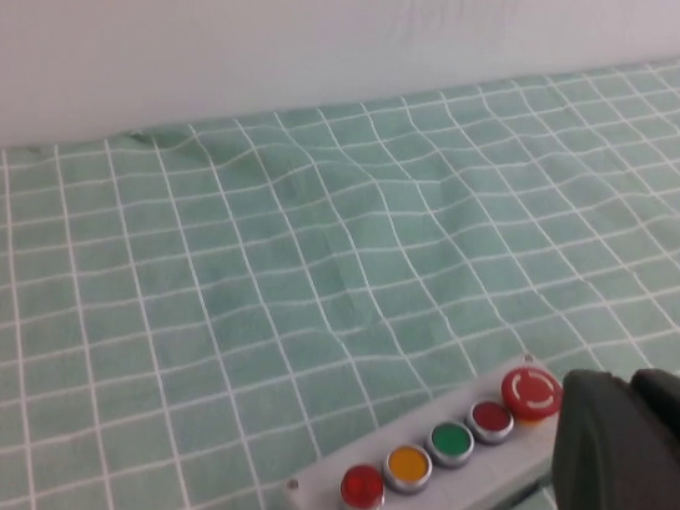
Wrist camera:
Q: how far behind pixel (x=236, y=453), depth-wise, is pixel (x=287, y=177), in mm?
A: ~207mm
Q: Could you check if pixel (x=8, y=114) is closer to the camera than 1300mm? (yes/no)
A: Yes
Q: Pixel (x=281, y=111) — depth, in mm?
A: ~805mm
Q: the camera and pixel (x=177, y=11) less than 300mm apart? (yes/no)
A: No
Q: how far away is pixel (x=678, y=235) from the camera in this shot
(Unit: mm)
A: ~706mm
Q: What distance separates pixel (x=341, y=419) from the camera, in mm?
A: ~546mm
